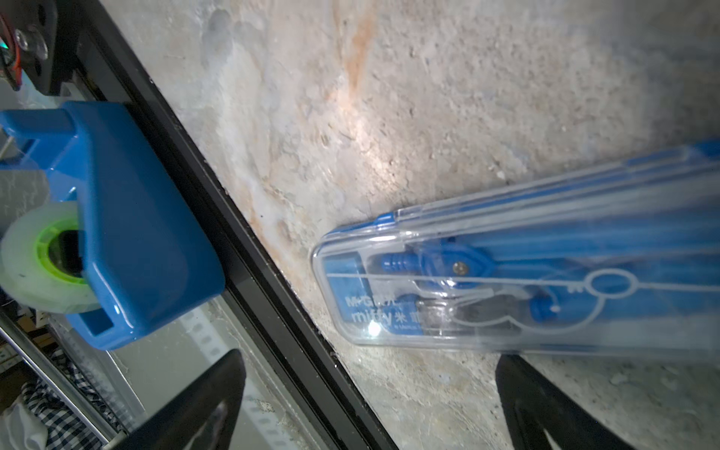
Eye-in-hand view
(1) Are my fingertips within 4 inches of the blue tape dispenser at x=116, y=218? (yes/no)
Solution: no
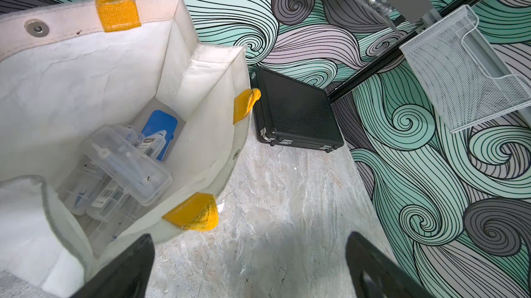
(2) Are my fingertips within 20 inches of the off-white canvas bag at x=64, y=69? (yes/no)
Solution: yes
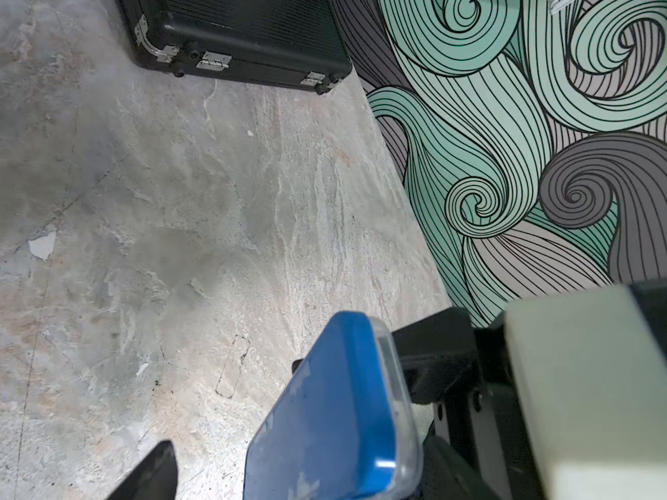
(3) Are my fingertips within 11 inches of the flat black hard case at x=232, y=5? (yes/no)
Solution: no
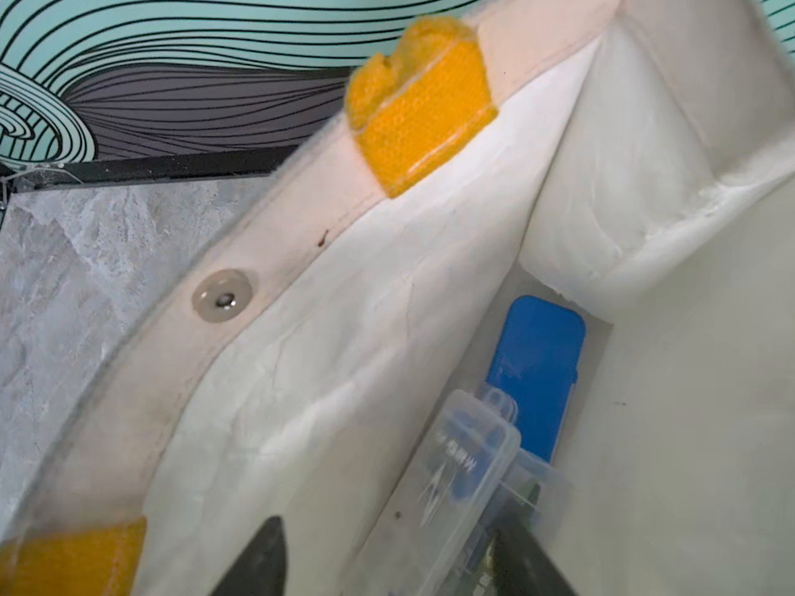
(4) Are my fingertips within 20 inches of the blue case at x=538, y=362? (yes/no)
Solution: yes
